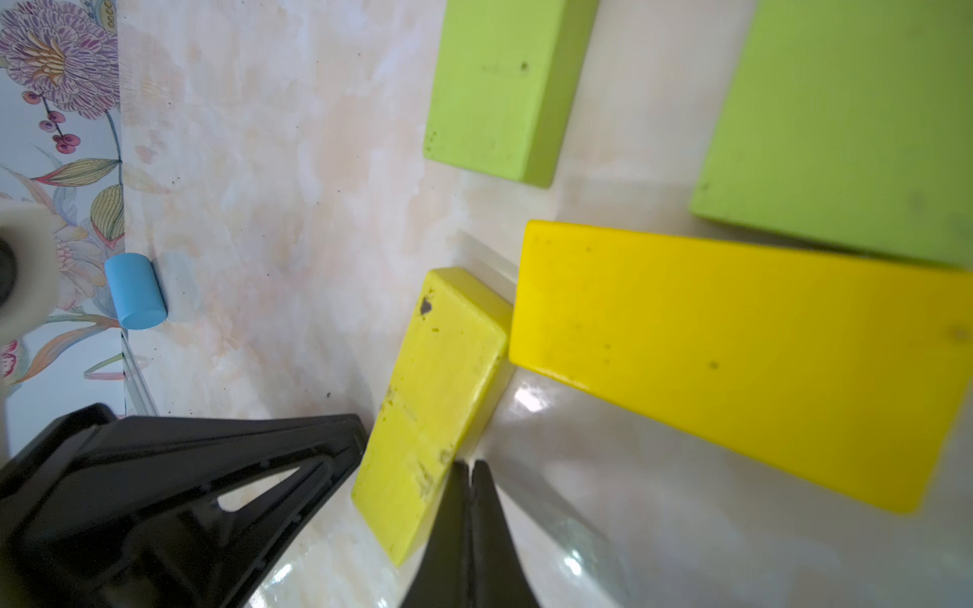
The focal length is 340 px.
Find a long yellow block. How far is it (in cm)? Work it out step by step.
Pixel: (802, 357)
Edges: (729, 447), (756, 246)
Size in pixels = √((756 − 729)² + (447 − 246)²) = 203 px
Physical size ≈ 3.0 cm
Distance from the camera = focal length × physical size / size in pixels = 340 × 3.0 / 203 = 5.0 cm
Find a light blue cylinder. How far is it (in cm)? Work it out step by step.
Pixel: (140, 307)
Edges: (125, 253), (146, 328)
Size in pixels = √((146 − 125)² + (328 − 253)²) = 78 px
Physical size ≈ 6.2 cm
Distance from the camera = focal length × physical size / size in pixels = 340 × 6.2 / 78 = 27.0 cm
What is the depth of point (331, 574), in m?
0.166
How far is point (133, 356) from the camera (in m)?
0.404
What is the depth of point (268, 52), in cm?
15.2
